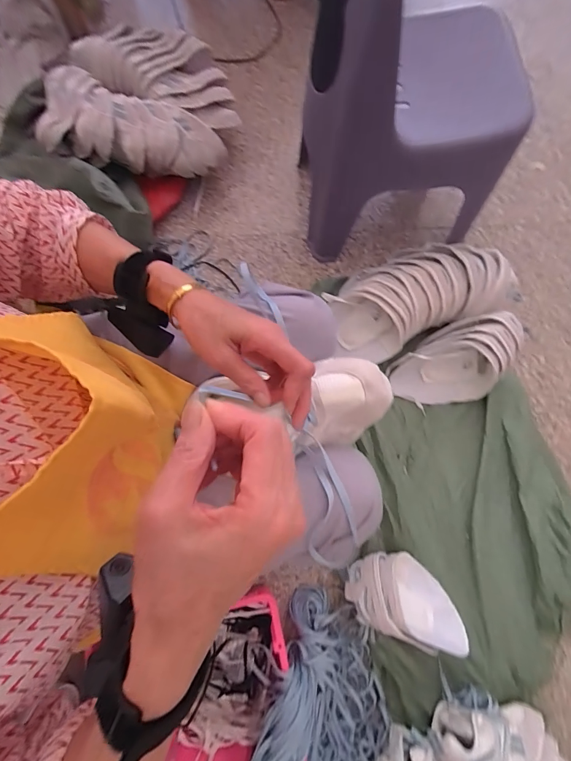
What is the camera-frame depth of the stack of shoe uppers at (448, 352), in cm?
81.1
